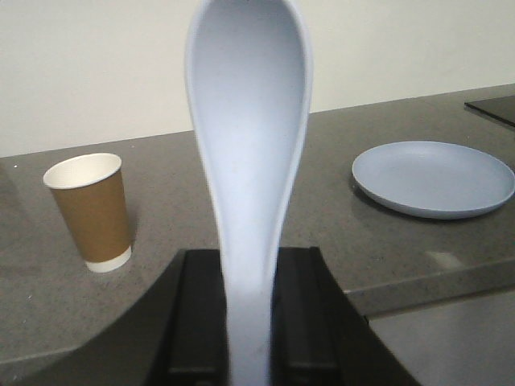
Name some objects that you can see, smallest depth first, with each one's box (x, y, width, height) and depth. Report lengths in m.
brown paper cup: [43, 154, 88, 119]; 0.447 m
light blue plate: [352, 142, 163, 78]; 0.616 m
black cooktop: [465, 96, 50, 31]; 0.855 m

